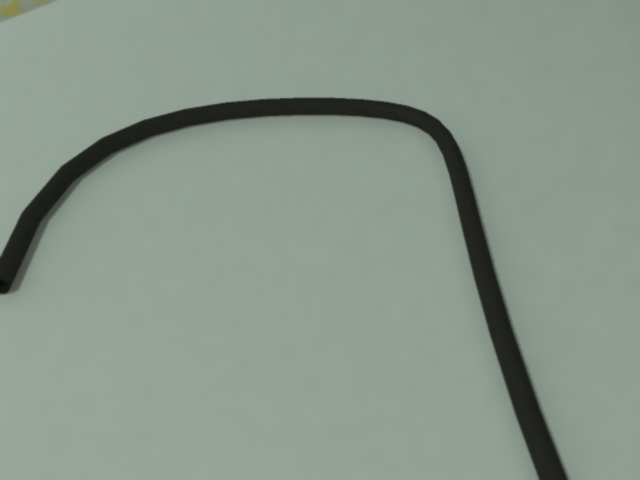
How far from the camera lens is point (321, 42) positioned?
380 mm

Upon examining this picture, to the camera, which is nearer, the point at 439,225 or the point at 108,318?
the point at 108,318

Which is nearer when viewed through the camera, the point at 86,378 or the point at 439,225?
the point at 86,378

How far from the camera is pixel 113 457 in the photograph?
0.731ft

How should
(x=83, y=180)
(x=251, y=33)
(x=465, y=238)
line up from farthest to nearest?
(x=251, y=33) > (x=83, y=180) > (x=465, y=238)

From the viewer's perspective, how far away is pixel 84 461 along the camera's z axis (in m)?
0.222

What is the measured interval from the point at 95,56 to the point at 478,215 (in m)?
0.174

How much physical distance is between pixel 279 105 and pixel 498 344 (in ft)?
0.433

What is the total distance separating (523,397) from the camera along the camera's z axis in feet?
0.762

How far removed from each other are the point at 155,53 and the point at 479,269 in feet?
0.571

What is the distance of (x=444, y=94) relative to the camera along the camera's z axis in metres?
0.352

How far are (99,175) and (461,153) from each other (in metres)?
0.124

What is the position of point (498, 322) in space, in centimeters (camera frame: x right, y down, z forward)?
(4.9, 2.3, 25.2)

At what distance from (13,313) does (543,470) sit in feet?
0.492

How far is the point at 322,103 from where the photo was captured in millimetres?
335

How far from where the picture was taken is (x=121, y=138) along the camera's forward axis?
12.41 inches

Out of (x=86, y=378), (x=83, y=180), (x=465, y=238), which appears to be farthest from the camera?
(x=83, y=180)

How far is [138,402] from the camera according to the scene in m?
0.236

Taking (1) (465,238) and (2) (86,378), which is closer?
(2) (86,378)

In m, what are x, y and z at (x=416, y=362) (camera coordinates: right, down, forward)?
(0.026, 0.033, 0.249)

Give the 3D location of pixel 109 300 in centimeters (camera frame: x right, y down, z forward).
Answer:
(-6.1, 1.7, 26.3)

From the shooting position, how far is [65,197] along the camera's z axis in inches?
11.75

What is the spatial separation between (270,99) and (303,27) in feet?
0.226
